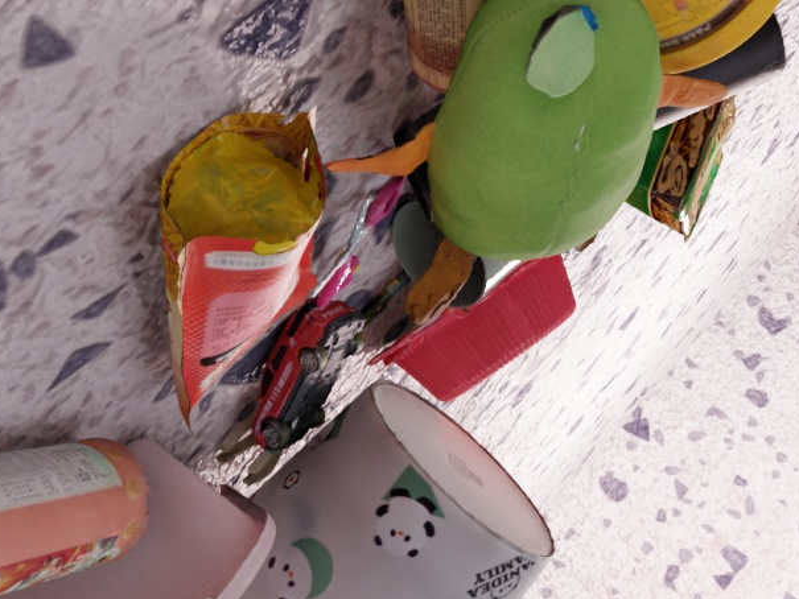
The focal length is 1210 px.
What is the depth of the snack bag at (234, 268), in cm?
64.8
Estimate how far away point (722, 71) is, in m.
0.711
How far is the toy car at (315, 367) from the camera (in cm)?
82.5
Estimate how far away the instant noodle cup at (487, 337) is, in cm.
96.4
